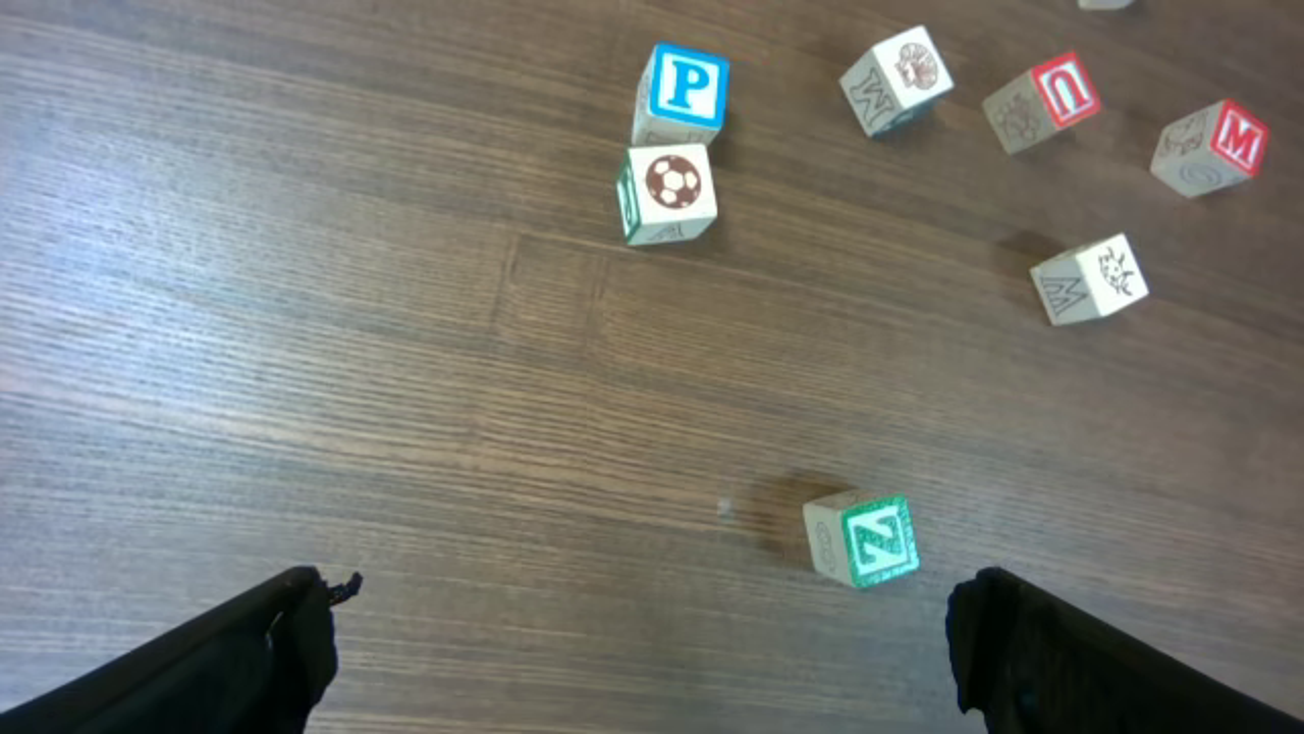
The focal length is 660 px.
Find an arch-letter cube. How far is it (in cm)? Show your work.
Location: (899, 78)
Edges: (876, 44), (914, 117)
Size in the image = sqrt((914 - 876)**2 + (117 - 44)**2) = 82 px
True size ~ 3.4 cm
Distance from the camera = focal length * true size / size in the image = 660 * 3.4 / 82 = 27.4 cm
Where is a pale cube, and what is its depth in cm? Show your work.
Location: (1089, 282)
Edges: (1076, 250), (1103, 316)
Size in the image = sqrt((1103 - 1076)**2 + (316 - 250)**2) = 71 px
True size ~ 3.2 cm
Distance from the camera = focal length * true size / size in the image = 660 * 3.2 / 71 = 29.7 cm
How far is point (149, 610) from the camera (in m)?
0.219
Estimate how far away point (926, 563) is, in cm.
28.9
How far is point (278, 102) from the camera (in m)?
0.247
